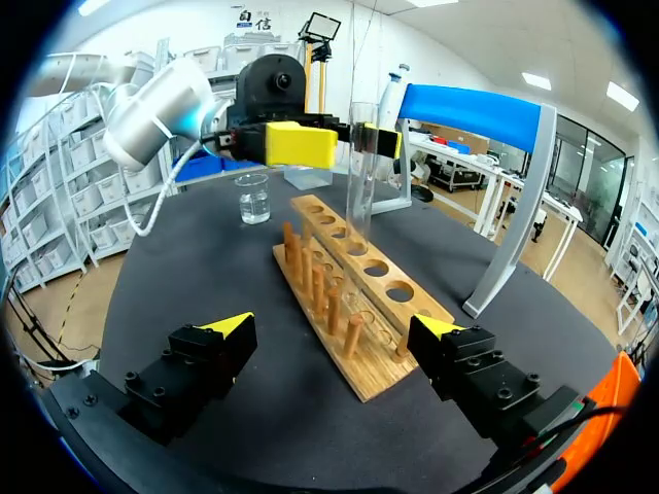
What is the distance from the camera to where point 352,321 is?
5.66 inches

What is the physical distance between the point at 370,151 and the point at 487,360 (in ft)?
0.46

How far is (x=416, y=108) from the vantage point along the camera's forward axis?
0.28 m

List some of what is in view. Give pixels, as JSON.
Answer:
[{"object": "beaker", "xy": [253, 199]}]

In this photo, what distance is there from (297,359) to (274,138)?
0.19 m

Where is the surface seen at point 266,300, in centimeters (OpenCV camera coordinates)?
(-8.2, 7.3, 24.9)

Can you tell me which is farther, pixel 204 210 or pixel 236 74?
pixel 236 74

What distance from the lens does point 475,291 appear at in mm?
223

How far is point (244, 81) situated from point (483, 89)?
5738 mm

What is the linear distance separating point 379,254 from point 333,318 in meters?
0.07

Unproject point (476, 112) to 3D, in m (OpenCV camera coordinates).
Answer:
(0.184, -0.164, 0.199)

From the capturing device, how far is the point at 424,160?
3.01m

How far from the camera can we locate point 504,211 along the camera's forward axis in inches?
62.09

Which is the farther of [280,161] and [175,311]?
[175,311]

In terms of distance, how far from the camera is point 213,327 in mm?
90

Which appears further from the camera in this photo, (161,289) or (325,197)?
(325,197)

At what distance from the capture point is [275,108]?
0.18 m

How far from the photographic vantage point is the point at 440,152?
5.421 feet
